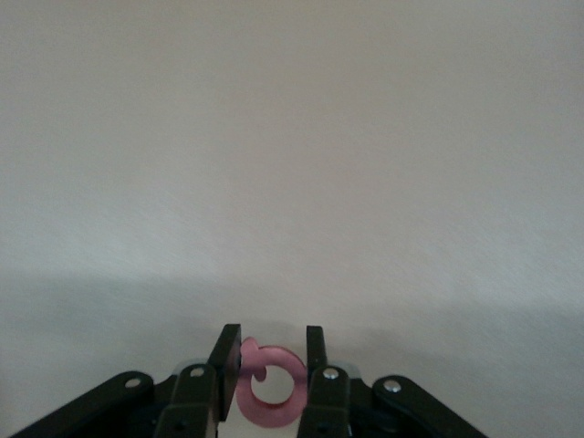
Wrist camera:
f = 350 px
Of the two, point column 105, row 342 and point column 168, row 26, which is closest to the camera?
point column 105, row 342
Which lies at the greater depth: point column 343, row 297 or point column 93, row 93?
point column 93, row 93
Judging by depth only, is point column 562, row 169 nearer to the viewer than point column 148, row 54? True or false?
true
Less than 0.5 m between the lens and point column 103, row 356? True or false?
true
How far is point column 148, row 54 located from point column 562, row 169 (metres)?
0.281 m
How long would a straight line from point column 93, row 93 to point column 343, row 297 be (metres)?
0.222 m
Find the distance between point column 103, row 356 and point column 105, row 342. In metres, please.
0.008 m
